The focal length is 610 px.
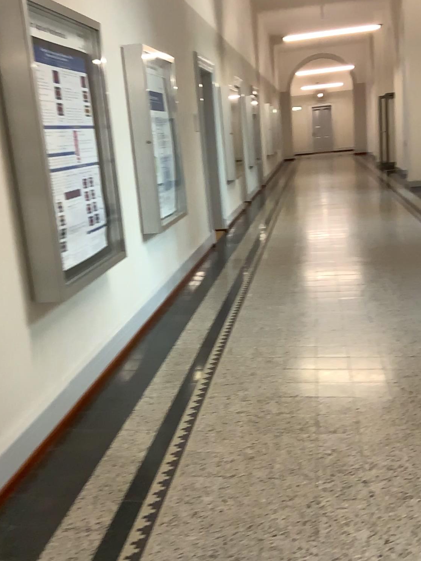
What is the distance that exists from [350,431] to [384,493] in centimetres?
52

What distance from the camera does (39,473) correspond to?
2820mm

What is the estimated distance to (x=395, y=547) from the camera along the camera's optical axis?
219cm

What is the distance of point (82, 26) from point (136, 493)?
8.70 feet

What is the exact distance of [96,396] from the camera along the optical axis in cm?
361

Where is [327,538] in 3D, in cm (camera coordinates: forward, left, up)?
(225, -42, -93)

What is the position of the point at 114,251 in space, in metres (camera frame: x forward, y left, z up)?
(4.09, 0.65, 0.20)

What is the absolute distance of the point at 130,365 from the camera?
4103mm

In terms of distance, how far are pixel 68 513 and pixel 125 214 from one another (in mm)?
2341

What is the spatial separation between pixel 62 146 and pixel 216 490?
1948 millimetres

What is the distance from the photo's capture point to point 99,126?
3.82 meters

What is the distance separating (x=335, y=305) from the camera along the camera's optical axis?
4.94m

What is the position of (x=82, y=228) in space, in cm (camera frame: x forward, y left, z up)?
(353, 75, 30)

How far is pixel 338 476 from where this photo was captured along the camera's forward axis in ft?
8.63

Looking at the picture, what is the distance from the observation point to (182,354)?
4.18m

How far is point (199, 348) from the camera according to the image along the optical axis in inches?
167

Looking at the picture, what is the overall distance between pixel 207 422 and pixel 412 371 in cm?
128
